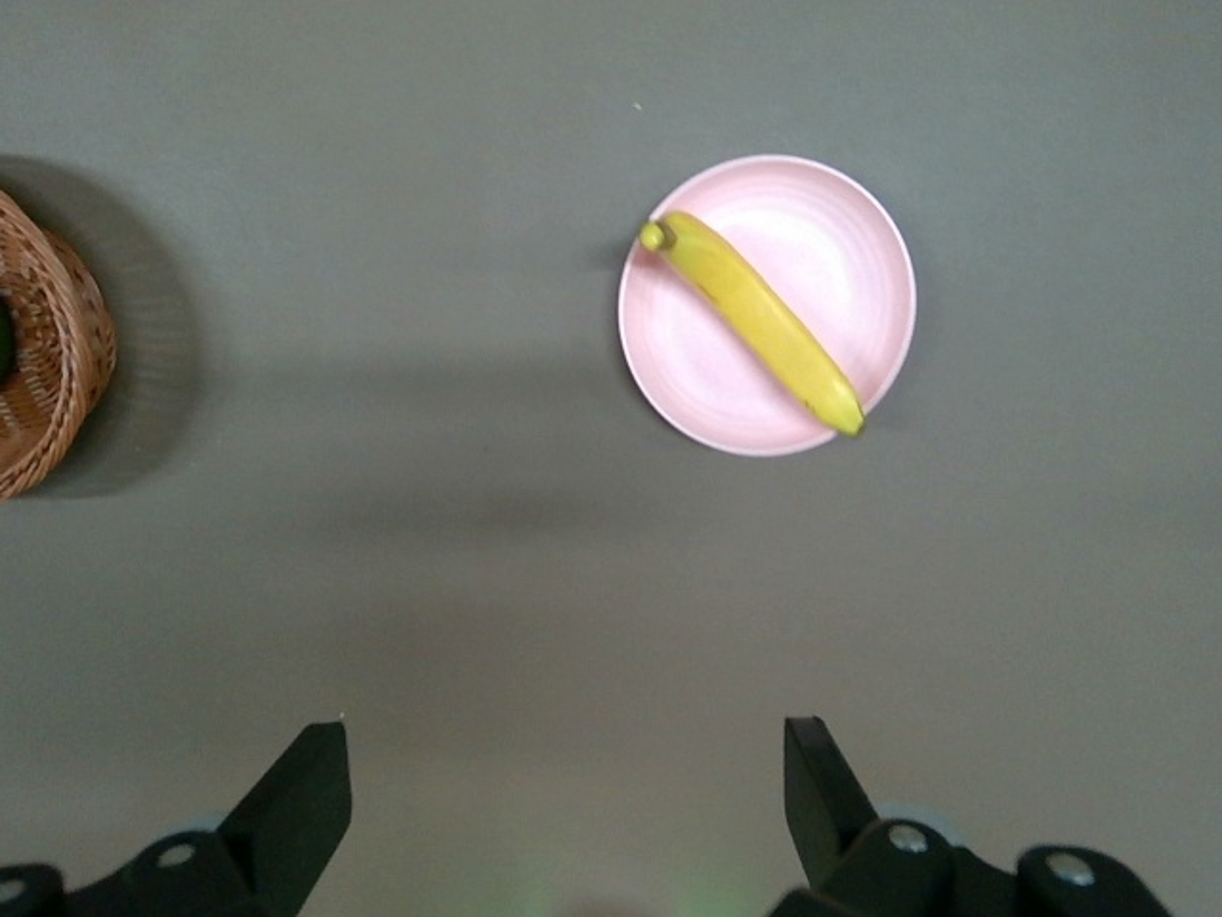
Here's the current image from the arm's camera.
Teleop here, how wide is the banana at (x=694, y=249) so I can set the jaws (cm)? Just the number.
3.2
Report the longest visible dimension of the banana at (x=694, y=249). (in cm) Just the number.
18.7
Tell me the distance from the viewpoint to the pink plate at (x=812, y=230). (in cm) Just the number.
49.4
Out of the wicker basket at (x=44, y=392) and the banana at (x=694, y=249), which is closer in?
banana
